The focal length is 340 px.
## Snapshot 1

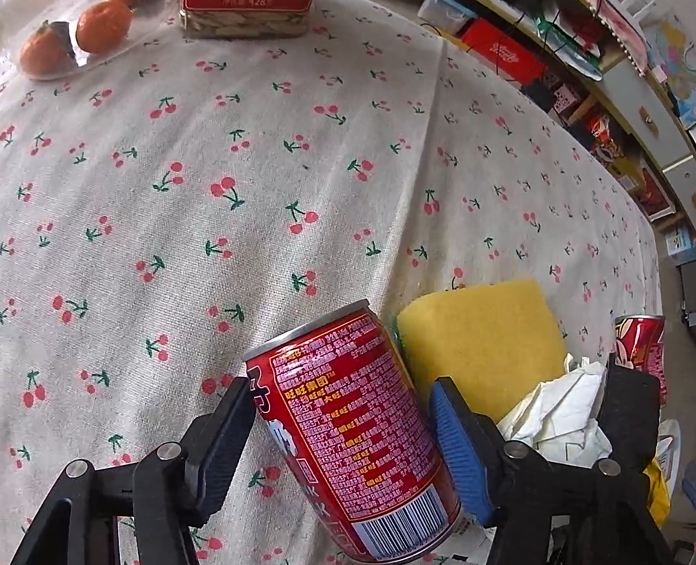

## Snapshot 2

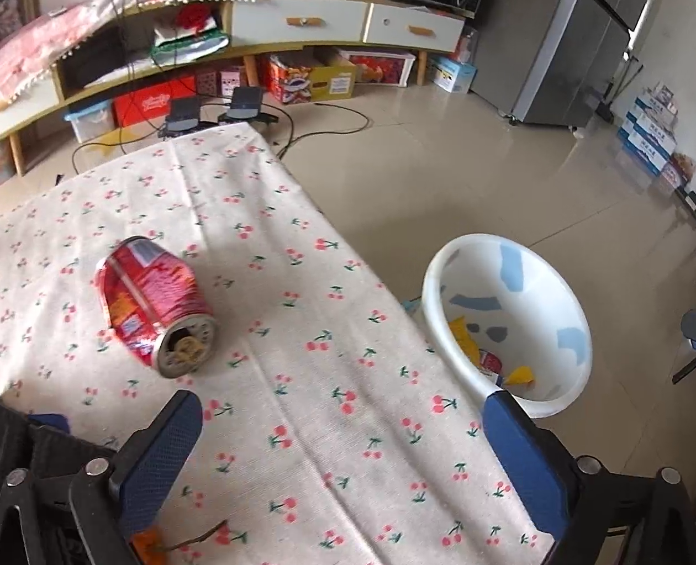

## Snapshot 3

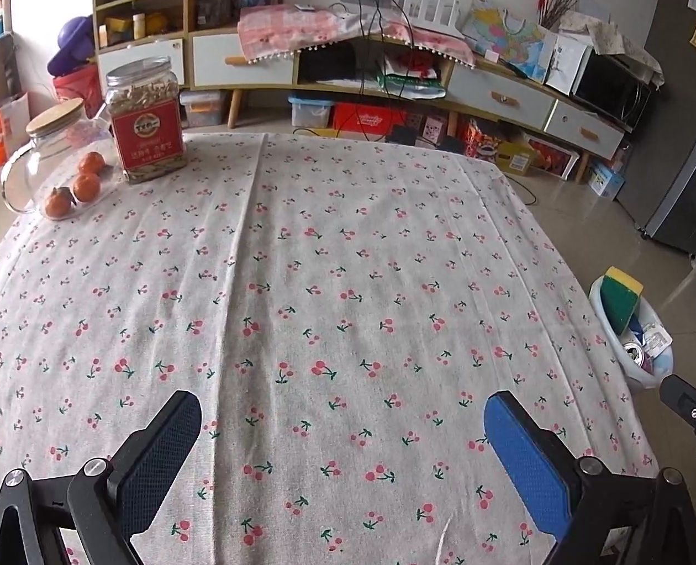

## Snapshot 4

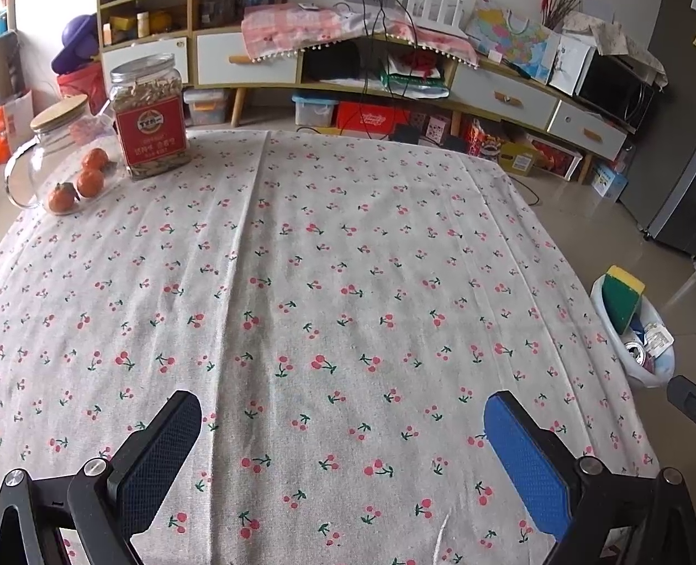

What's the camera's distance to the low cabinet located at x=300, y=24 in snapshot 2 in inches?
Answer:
Around 34.7 inches.
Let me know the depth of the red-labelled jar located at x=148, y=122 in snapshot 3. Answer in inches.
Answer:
Around 12.4 inches.
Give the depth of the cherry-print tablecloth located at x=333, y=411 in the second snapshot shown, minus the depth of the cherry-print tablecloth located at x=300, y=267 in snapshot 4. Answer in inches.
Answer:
-4.4 inches.
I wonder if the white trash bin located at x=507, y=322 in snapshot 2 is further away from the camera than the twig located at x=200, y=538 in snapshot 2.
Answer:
Yep.
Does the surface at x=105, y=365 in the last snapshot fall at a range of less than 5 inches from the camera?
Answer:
Nope.
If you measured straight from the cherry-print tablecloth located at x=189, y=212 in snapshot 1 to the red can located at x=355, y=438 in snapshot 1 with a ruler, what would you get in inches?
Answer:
Around 4.5 inches.
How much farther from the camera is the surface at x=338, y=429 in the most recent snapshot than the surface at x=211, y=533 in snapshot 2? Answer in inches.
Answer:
3.0 inches.
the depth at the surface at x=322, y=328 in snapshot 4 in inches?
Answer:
Around 10.4 inches.
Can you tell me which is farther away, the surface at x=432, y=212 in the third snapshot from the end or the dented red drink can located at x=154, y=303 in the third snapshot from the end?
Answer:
The surface at x=432, y=212 in the third snapshot from the end.
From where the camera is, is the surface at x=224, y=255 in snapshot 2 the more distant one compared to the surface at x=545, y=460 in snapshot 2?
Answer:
Yep.
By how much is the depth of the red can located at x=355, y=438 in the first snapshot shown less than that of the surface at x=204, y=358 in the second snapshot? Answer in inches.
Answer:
4.0 inches.
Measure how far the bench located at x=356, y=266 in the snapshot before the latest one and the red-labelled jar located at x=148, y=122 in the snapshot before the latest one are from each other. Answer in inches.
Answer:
Around 11.6 inches.
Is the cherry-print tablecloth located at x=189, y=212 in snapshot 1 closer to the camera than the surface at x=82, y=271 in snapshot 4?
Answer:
Yep.
